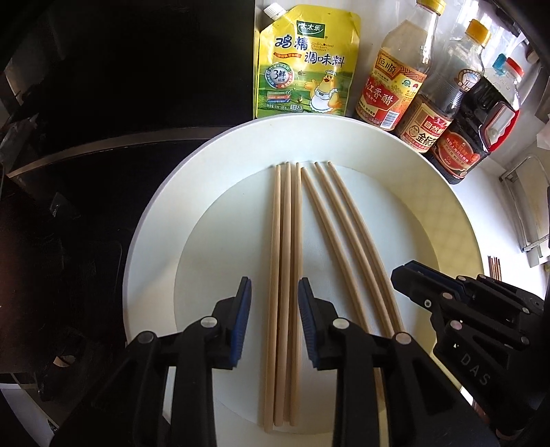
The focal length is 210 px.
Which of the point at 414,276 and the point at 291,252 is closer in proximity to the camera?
the point at 414,276

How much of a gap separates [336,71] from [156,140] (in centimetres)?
25.5

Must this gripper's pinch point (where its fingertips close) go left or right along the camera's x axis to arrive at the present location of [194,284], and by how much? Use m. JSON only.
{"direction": "left", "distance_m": 0.064}

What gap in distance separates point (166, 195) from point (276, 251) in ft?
0.309

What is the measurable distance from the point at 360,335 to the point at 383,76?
0.836 ft

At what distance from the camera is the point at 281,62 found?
0.197 metres

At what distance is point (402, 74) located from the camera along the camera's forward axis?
150 mm

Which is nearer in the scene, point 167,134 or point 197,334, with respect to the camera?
point 197,334

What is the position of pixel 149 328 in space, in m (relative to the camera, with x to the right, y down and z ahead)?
(-0.080, 0.063, 0.107)

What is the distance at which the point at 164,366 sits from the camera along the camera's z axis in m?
0.063

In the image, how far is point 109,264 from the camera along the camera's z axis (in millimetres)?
170

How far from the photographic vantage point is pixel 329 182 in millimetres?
198

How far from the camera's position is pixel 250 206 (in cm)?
18.5

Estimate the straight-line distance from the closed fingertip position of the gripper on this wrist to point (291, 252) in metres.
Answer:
0.048

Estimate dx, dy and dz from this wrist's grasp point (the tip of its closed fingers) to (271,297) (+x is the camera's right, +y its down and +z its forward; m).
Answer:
(-0.002, 0.016, 0.025)

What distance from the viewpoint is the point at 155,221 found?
0.123 meters

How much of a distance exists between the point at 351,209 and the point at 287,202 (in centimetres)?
6.2

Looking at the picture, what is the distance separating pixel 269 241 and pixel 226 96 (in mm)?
169

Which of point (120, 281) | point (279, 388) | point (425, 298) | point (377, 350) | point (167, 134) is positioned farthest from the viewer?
point (167, 134)

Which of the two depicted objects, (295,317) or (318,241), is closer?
(295,317)

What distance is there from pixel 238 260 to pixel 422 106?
291mm

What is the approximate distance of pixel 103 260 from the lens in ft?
0.559

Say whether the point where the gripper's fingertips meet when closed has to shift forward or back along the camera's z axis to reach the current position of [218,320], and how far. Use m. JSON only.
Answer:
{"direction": "back", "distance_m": 0.050}

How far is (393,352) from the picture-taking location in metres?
0.061

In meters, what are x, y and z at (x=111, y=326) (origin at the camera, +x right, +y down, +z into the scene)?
(-0.162, 0.095, 0.146)

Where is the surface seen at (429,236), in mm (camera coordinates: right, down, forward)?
(172, 7, 189)

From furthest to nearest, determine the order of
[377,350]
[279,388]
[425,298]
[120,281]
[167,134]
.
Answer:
[167,134], [120,281], [279,388], [425,298], [377,350]
